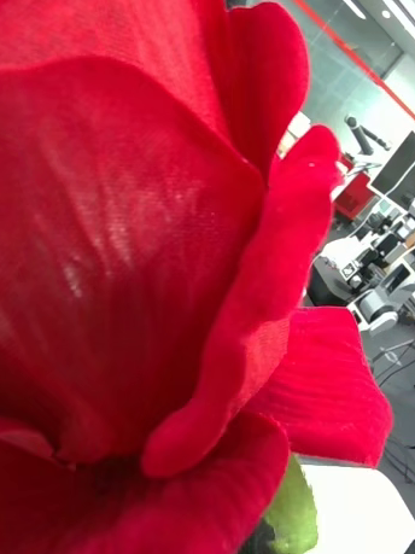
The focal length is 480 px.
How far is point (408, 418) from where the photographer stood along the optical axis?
10.520 ft

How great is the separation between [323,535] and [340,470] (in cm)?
18.1

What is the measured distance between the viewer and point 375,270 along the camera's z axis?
8.016 feet

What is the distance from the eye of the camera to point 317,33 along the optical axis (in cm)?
591.4

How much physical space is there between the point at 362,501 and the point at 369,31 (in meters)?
6.52

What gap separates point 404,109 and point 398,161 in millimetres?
3635

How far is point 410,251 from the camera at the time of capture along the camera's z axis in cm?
223.9

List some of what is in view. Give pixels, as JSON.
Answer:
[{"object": "red rose", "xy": [109, 295]}]

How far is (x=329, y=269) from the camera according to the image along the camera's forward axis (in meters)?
4.25

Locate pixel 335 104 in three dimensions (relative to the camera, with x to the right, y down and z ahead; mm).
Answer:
(1701, -2287, 6203)

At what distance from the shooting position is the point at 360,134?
5517 mm

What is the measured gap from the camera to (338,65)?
604.8 centimetres

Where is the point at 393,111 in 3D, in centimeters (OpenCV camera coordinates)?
(249.7, -221.9, 623.6)

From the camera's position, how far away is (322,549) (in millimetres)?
670
